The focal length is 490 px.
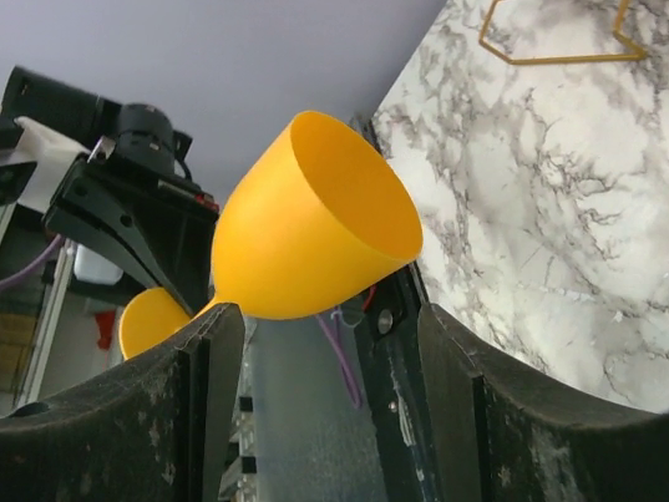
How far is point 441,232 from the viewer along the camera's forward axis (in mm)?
551

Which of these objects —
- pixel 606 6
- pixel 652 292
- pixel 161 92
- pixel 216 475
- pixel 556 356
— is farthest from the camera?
pixel 161 92

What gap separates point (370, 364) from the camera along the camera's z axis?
61.9 centimetres

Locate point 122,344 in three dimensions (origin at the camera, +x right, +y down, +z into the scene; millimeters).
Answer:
(-120, 53, 279)

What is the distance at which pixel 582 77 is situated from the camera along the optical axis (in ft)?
1.37

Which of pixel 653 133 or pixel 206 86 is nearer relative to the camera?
pixel 653 133

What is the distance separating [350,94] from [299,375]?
46.5 cm

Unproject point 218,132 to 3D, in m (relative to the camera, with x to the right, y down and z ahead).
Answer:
(-0.191, -0.196, 0.812)

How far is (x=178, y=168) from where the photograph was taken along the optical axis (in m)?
0.46

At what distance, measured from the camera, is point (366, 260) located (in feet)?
0.65

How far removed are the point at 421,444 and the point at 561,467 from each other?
493 millimetres

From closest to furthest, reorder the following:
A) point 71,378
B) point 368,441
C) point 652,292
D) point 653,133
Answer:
point 652,292
point 653,133
point 368,441
point 71,378

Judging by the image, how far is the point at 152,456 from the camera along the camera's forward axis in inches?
3.15

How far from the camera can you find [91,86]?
2.376 feet

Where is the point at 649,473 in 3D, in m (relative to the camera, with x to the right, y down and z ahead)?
(0.025, 0.018, 0.038)

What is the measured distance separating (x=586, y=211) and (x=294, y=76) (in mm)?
508

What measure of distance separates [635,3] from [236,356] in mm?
436

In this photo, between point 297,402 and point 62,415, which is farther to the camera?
point 297,402

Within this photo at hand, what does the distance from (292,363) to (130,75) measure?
1.701ft

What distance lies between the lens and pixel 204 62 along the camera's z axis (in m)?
0.72

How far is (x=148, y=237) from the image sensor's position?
327mm

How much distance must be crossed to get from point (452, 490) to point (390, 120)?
0.66m
